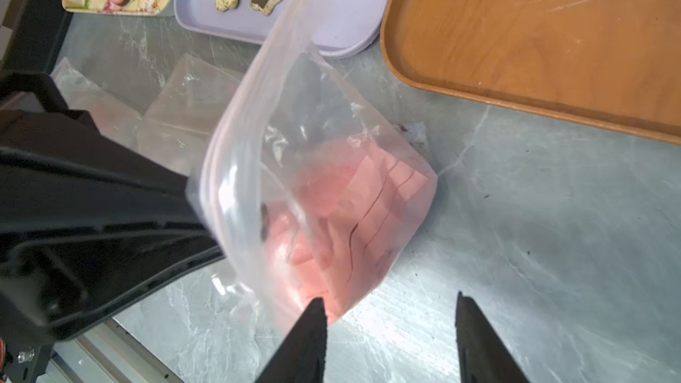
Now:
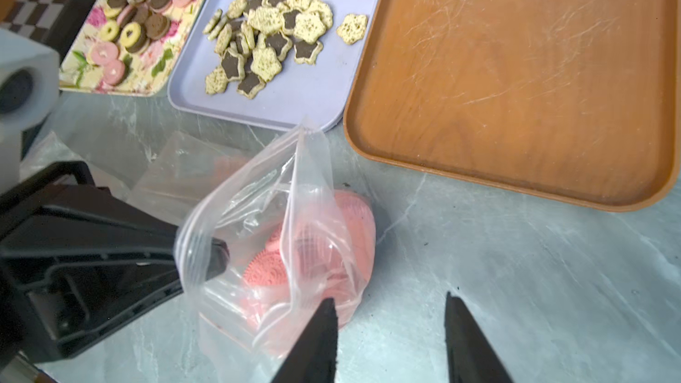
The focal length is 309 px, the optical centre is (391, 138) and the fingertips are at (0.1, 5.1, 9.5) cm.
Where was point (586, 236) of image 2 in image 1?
out of view
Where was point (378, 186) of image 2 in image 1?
[425, 122]
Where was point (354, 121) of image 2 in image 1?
[394, 39]
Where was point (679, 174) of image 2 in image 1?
out of view
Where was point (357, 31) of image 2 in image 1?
out of view
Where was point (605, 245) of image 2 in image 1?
out of view
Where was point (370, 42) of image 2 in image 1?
out of view
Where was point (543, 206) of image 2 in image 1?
[661, 154]
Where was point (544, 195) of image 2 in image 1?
[666, 139]
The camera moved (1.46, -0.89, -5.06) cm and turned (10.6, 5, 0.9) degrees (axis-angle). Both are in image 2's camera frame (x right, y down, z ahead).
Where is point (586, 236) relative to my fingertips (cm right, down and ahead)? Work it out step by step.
In image 1: out of view, so can't triangulate
Depth ~ 19.0 cm
Right of the camera ~ 12.0 cm
Down from the camera ~ 5.6 cm
From the fingertips = (right, down, depth) - fingertips = (12.0, 5.6, 19.0) - (0.1, 5.1, 9.5) = (11.9, 0.5, 9.5) cm
Between the fingers? no
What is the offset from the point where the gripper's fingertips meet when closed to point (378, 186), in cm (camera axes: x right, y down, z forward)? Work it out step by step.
In image 1: (425, 122)
Lens distortion: small
Corrected for the turn = (425, 122) rotated by (-10.6, -5, -0.9) degrees = (398, 179)
Disparity in x = 398 - 378 = 20 px
Pixels from centre = 398 - 391 = 7 px
Depth = (focal length * move right - pixels from centre * move ahead) / disparity = (309 * 1.46 - 7 * (-5.06)) / 20 = (451.14 - (-35.42)) / 20 = 486.56 / 20 = 24.3 cm
Right of the camera ~ -1.0 cm
Down from the camera ~ 3.5 cm
From the fingertips = (right, down, depth) - fingertips = (-1.0, 3.5, 24.3) - (0.1, 5.1, 9.5) = (-1.1, -1.6, 14.8) cm
Between the fingers? no
